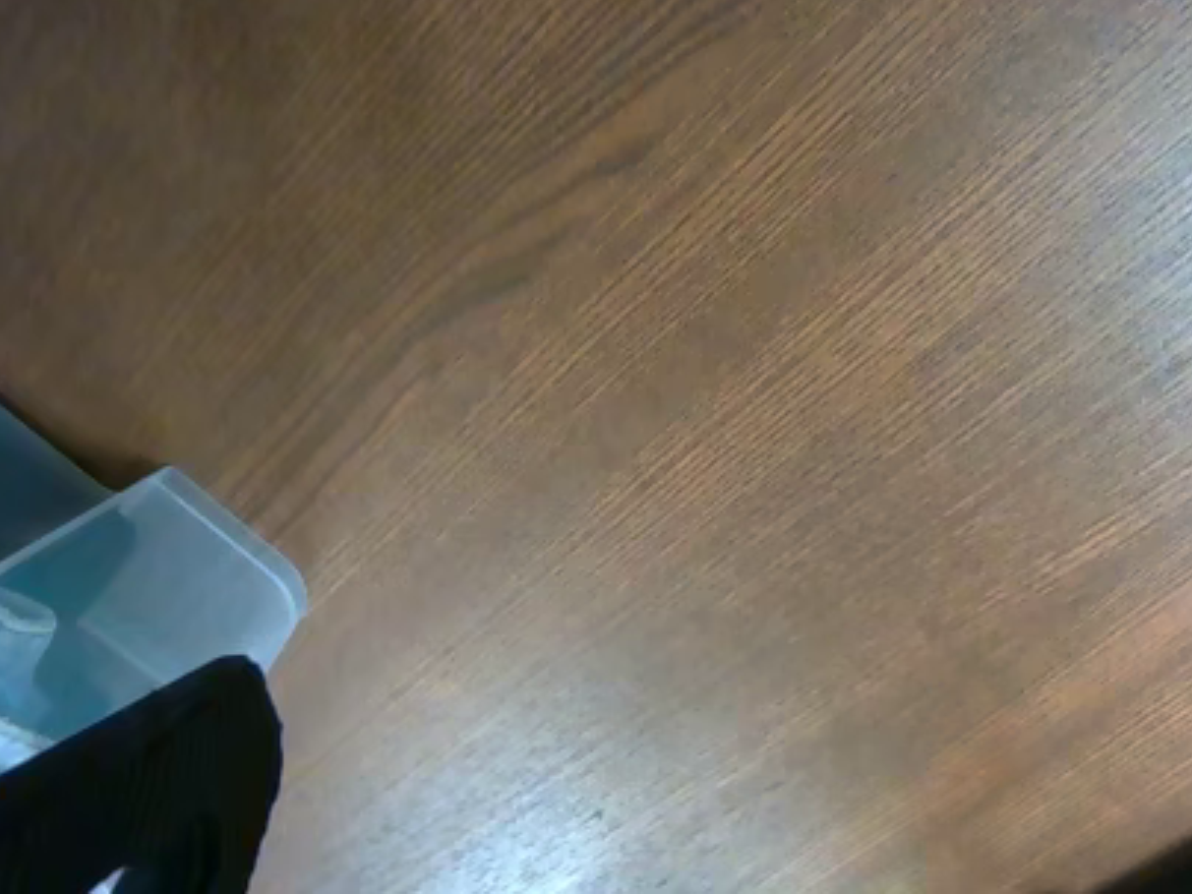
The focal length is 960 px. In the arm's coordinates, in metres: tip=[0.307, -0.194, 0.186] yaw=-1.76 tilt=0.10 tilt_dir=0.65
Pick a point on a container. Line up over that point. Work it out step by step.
Container: at (13, 594)
Spot straight below the gripper: (783, 241)
Error right in the image ≈ -0.216 m
Error up in the image ≈ -0.093 m
Image right, in the arm's axes = (cos(yaw), sin(yaw)) = (cos(-1.76), sin(-1.76)) = (-0.188, -0.982)
Image up, in the arm's axes = (-sin(yaw), cos(yaw)) = (0.982, -0.188)
Move = error right * image right + error up * image up = -0.216 * (-0.188, -0.982) + (-0.093) * (0.982, -0.188) = (-0.051, 0.230) m
Goal = tip + move = (0.307, -0.194) + (-0.051, 0.230) = (0.256, 0.036) m
Distance to move = sqrt((-0.051)^2 + 0.230^2) = 0.236 m
Lined up to begin with (within 0.02 m)? 0.236 >= 0.02, so no
